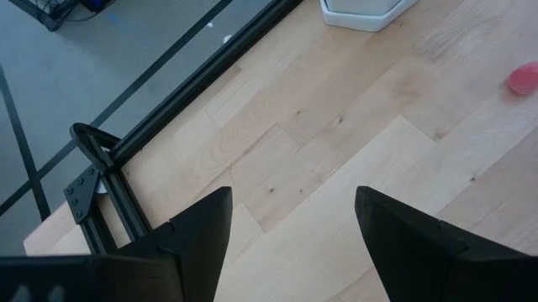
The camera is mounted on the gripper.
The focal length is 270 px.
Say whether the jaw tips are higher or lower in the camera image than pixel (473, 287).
higher
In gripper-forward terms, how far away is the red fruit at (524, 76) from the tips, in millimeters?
166 mm
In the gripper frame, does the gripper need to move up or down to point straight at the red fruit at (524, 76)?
up
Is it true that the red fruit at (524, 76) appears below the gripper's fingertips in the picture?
no
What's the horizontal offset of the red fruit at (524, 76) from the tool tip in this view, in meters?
right: 0.226 m
